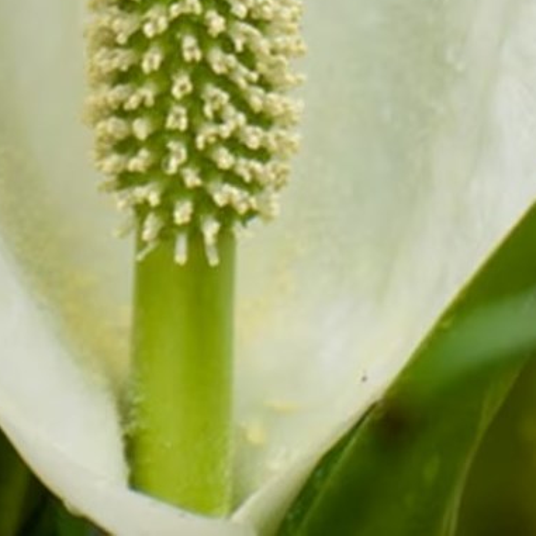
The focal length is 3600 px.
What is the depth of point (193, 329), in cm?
34.9
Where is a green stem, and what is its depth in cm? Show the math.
Position in the image: (183, 379)
Edge pixels: (183, 505), (194, 246)
Span in the image = √((194 - 183)² + (505 - 246)²) = 259 px
Real span ≈ 2.5 cm
Distance from the camera = focal length · real span / span in the image = 3600 · 2.5 / 259 = 34.7 cm
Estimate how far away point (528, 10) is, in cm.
34.5
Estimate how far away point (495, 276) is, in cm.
34.3
